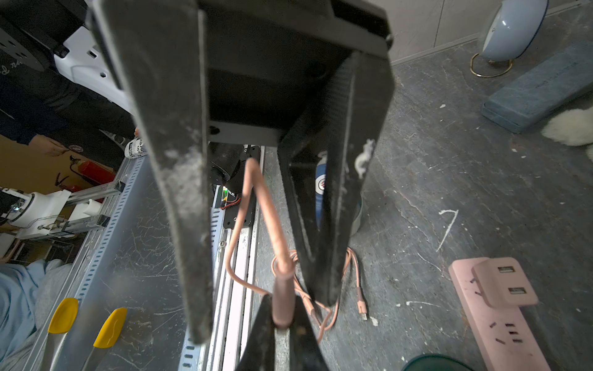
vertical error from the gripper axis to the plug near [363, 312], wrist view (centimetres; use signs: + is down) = 18.8
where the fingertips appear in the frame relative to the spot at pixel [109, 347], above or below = above
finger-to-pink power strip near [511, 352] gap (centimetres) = 28.0
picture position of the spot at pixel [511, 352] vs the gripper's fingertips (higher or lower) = lower
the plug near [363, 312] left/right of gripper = right
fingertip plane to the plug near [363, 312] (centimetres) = 12.3
